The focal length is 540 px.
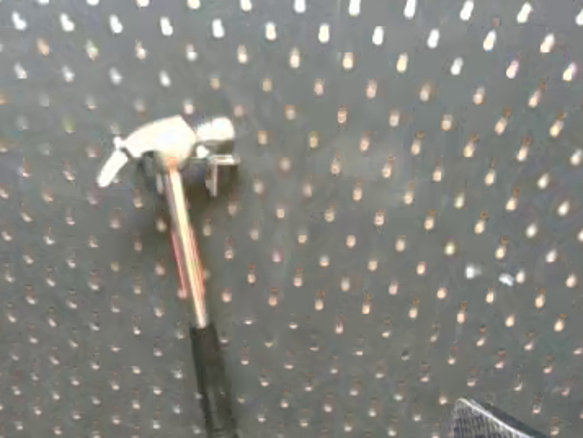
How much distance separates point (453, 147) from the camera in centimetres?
28.6

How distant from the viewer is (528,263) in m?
0.30

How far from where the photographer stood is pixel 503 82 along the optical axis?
0.28 meters

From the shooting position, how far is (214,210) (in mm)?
288

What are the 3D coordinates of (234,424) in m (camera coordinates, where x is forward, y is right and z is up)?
(0.316, -0.034, -0.124)

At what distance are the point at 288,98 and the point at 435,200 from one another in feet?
0.30

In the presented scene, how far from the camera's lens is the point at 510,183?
0.29m

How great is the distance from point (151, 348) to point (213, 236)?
80 mm

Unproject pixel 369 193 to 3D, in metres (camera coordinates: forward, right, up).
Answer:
(0.289, 0.039, 0.013)

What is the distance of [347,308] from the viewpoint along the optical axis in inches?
11.94

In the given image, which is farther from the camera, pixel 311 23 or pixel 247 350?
pixel 247 350

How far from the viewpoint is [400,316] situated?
305mm

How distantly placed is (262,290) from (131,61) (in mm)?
141

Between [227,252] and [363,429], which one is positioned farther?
[363,429]

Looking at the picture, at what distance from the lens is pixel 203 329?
11.47 inches

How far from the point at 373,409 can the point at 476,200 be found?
13.2cm

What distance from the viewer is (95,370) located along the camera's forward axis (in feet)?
1.01

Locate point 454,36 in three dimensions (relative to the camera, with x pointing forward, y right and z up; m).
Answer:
(0.274, 0.076, 0.086)

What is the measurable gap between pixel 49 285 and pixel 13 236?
0.115 ft

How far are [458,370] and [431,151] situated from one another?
124 mm
